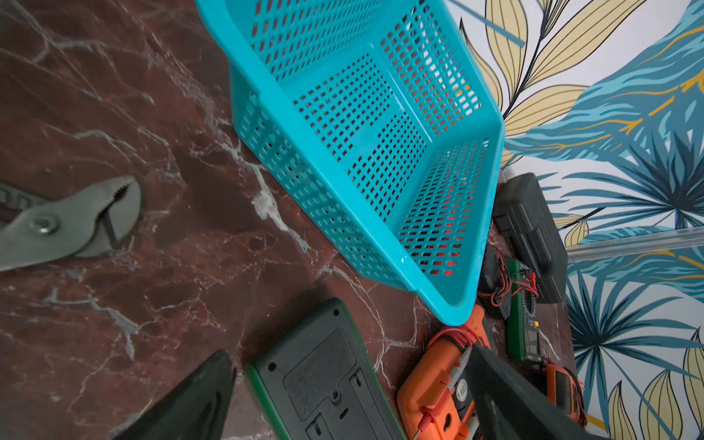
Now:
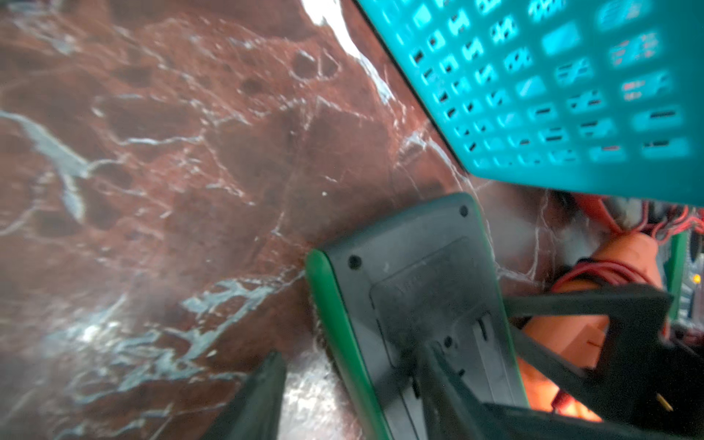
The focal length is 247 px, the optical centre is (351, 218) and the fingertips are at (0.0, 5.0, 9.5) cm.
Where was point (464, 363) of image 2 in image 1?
[347, 404]
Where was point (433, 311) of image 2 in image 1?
[323, 379]
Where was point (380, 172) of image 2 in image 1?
[302, 294]
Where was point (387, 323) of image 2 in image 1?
[295, 396]
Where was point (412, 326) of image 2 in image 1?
[311, 392]
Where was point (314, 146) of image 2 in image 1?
[262, 288]
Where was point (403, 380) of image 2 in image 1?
[308, 427]
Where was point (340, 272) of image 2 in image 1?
[264, 375]
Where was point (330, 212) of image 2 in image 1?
[272, 325]
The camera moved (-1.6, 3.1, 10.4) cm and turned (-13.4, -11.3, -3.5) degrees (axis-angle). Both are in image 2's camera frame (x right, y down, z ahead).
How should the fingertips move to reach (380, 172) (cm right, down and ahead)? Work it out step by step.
Same point in image 1: (302, 294)
Lens distortion: small, but non-square pixels can throw off triangulation
Depth ≈ 13.0 cm
Right of the camera = (x − centre x) × depth / focal length = (380 − 351) × 13.0 / 247 = 1.5 cm
Down from the camera = (y − centre y) × depth / focal length = (172 − 218) × 13.0 / 247 = -2.4 cm
From the fingertips = (right, down, depth) − fingertips = (1.5, -2.4, 13.0) − (0.0, 5.0, 9.5) = (1.5, -7.4, 3.5) cm
Between the fingers? no
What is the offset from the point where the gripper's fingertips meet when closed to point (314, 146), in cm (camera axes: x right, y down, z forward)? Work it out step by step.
Same point in image 1: (262, 288)
Lens distortion: small, but non-square pixels can throw off triangulation
Depth ≈ 11.3 cm
Right of the camera ≈ -1.7 cm
Down from the camera ≈ -3.1 cm
From the fingertips = (right, down, depth) − fingertips = (-1.7, -3.1, 11.3) − (0.0, 5.0, 9.5) = (-1.7, -8.1, 1.8) cm
Between the fingers? no
